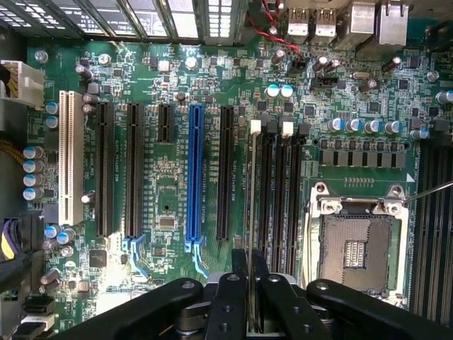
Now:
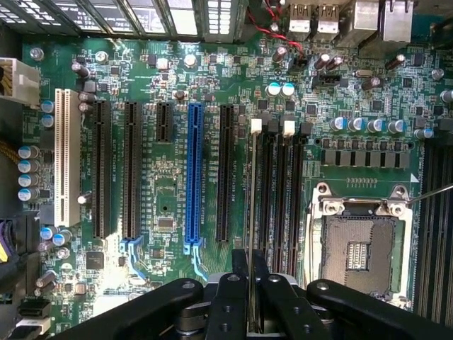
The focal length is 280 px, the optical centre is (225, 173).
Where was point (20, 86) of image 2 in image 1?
[26, 88]
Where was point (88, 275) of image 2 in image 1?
[91, 273]
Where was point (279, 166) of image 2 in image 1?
[278, 166]
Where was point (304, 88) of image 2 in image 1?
[302, 90]
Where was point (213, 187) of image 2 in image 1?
[213, 186]
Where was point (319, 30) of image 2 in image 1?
[317, 33]
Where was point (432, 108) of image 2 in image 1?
[428, 109]
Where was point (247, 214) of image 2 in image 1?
[247, 213]
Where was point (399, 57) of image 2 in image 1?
[395, 60]
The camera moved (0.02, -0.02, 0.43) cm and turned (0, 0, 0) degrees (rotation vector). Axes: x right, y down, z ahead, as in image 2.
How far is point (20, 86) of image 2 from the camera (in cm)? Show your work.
In image 1: (26, 88)
Lens distortion: small
Without the rotation = (26, 88) rotated by (0, 0, 0) degrees = (26, 88)
Parallax in x = 26 - 20 = 6 px, too small to triangulate
Estimated depth ~ 16.4 cm
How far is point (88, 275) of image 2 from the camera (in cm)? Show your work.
In image 1: (91, 273)
Lens distortion: small
Without the rotation = (91, 273) rotated by (0, 0, 0) degrees = (91, 273)
Parallax in x = 91 - 88 = 3 px, too small to triangulate
Estimated depth ~ 19.1 cm
